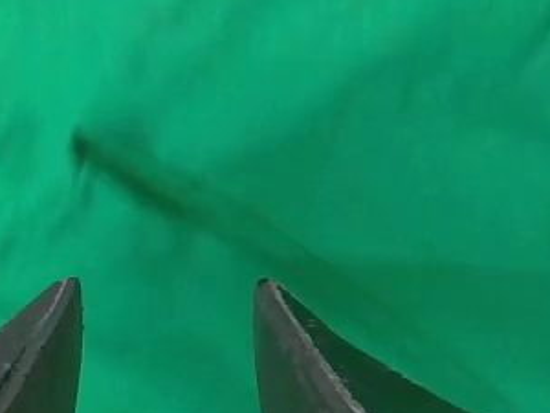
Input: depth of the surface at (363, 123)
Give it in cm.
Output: around 18.0cm
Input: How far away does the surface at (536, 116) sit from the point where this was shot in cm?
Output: around 17.5cm
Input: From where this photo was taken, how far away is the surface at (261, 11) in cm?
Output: around 18.0cm
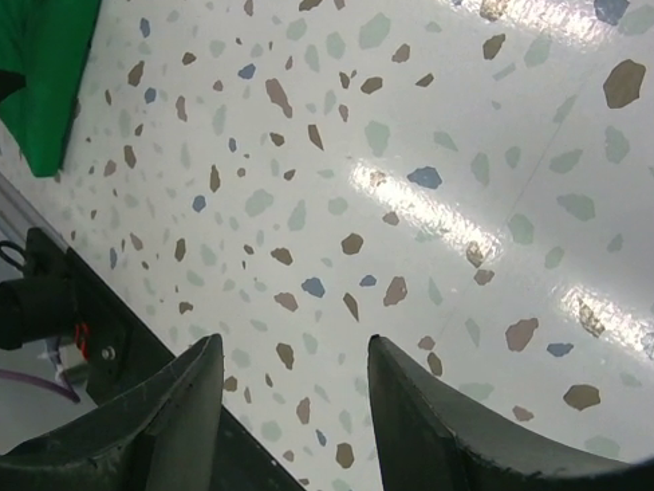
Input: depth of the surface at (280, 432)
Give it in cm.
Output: around 37.3cm
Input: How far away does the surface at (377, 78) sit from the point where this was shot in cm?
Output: around 29.8cm
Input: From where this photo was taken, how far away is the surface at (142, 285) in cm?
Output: around 45.6cm
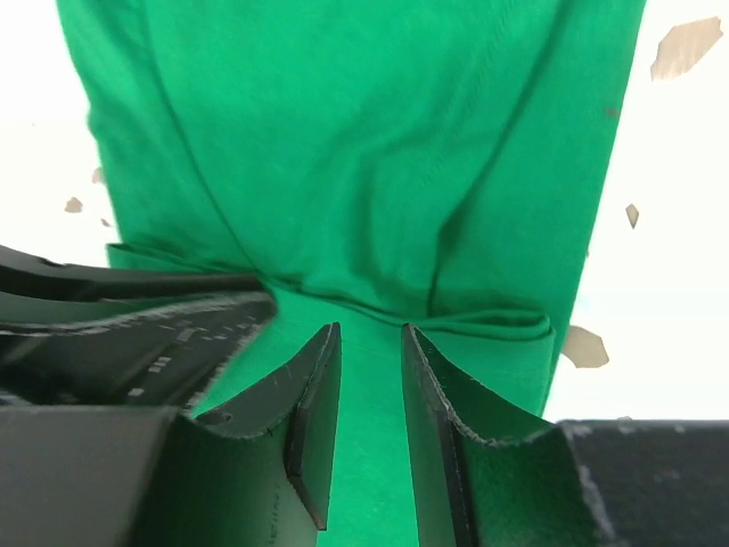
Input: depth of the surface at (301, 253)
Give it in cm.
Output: around 19.2cm
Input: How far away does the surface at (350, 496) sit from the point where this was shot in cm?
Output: around 22.5cm
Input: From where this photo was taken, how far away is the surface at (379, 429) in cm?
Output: around 20.8cm
